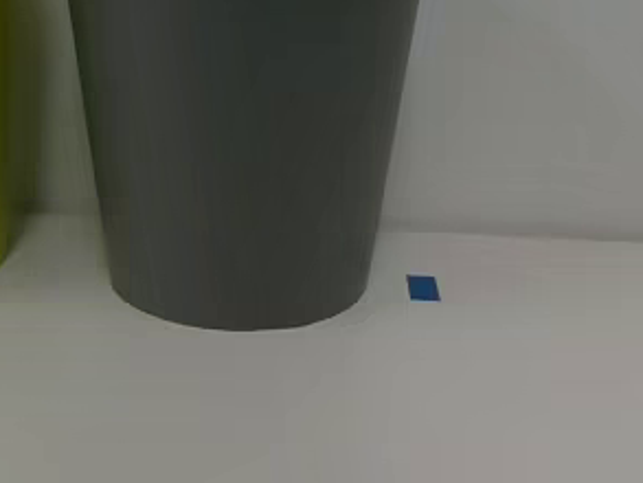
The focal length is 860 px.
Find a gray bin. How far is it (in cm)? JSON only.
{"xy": [242, 80], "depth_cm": 40.2}
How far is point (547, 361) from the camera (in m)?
0.47
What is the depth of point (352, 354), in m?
0.46
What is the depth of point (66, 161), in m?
0.60
